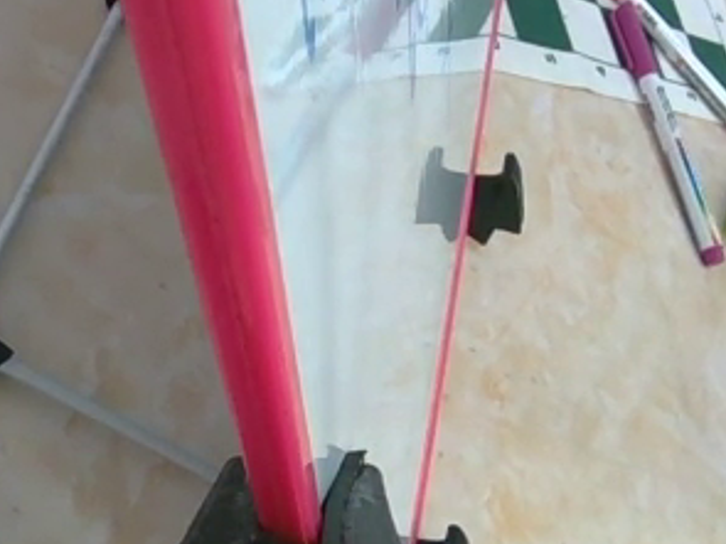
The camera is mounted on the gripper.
(1) Compare the depth of the spot at <498, 151> and the spot at <722, 151>. Which is farther?
Solution: The spot at <722, 151>.
(2) the spot at <695, 523> further than 40 inches from cam
Solution: No.
(3) Estimate depth: the spot at <527, 126>. Report lengths in inches. Don't use digits.
Solution: Nineteen inches.
(4) Which lies at the greater depth: the spot at <692, 308> or the spot at <636, 488>?
Solution: The spot at <692, 308>.
(5) Depth of the spot at <697, 392> from the viewer? Report lengths in inches. Don't use digits.
Solution: Nineteen inches.
